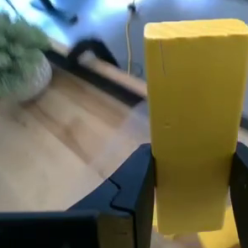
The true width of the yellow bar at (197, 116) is 2.9 centimetres.
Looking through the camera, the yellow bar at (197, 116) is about 8.8 centimetres away.
